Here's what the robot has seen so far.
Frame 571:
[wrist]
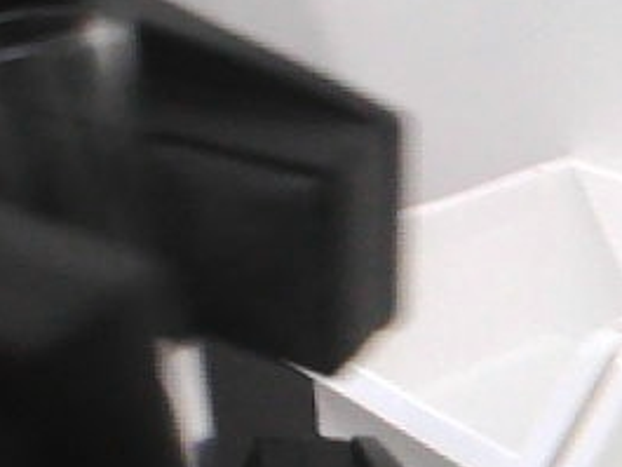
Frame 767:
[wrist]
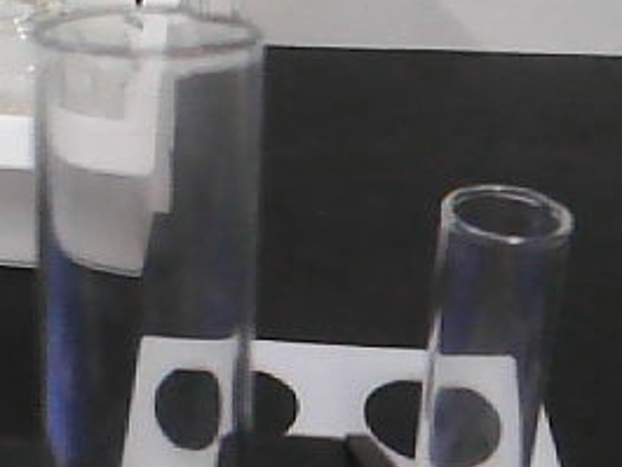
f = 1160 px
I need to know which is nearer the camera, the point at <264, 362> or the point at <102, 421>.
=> the point at <102, 421>
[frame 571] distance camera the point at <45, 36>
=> 10.9 centimetres
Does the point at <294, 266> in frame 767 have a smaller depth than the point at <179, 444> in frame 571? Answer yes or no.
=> no
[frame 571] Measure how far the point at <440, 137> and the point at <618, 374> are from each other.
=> 32.2 centimetres
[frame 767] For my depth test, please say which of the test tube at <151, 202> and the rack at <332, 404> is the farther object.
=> the rack
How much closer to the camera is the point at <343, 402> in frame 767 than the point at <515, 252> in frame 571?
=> 49.8 centimetres
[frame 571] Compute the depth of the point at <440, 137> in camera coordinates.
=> 80.8 centimetres
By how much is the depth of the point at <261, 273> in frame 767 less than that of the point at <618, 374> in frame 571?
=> 10.2 centimetres
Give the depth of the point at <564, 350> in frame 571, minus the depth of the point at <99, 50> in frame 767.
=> 64.4 centimetres
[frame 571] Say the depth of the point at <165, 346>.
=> 8.1 centimetres
